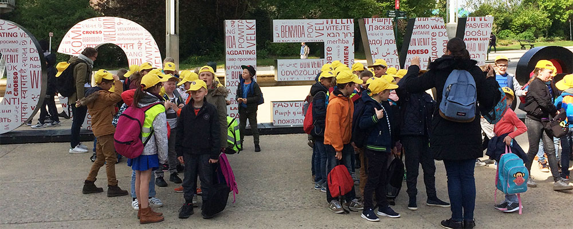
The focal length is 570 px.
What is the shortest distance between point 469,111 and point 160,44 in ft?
88.8

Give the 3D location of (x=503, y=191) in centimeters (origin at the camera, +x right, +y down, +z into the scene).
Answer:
(221, 78, 578)

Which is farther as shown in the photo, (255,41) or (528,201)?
(255,41)

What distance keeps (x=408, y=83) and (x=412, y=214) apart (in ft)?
4.77

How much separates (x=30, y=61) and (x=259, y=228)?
6.27 meters

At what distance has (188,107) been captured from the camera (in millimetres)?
5762

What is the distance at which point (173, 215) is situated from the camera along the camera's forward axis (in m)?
5.98

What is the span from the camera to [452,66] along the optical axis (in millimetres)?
5090

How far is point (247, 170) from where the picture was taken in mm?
8008

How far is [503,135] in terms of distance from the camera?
6.11m

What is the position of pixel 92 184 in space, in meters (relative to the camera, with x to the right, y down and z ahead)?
(-2.31, 0.83, 6.76)

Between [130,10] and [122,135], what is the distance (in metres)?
25.8

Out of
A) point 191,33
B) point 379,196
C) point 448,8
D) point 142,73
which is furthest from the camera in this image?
point 191,33

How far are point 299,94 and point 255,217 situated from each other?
35.9ft

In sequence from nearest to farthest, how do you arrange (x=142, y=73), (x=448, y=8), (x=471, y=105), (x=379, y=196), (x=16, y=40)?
(x=471, y=105) < (x=379, y=196) < (x=142, y=73) < (x=16, y=40) < (x=448, y=8)

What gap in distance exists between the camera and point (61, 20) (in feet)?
96.6

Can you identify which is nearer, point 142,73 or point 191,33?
point 142,73

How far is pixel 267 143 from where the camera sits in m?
9.99

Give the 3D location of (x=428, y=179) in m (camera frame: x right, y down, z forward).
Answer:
(1.57, 0.72, 6.29)

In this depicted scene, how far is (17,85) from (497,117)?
315 inches

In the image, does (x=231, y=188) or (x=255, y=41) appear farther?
(x=255, y=41)

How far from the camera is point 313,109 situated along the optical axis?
641 centimetres

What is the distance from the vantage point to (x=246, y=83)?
908 centimetres
